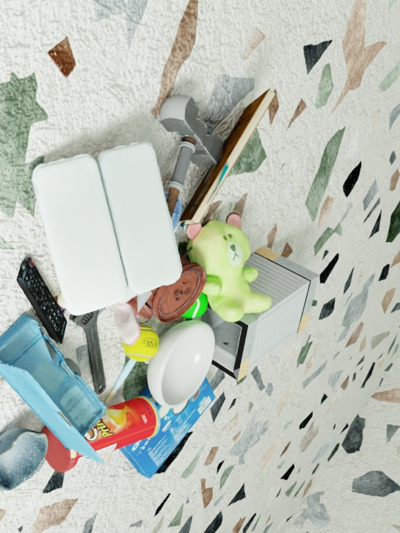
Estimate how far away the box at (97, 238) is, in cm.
92.1
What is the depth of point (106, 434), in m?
1.170
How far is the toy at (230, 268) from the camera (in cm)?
125.0
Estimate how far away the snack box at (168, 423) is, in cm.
142.9
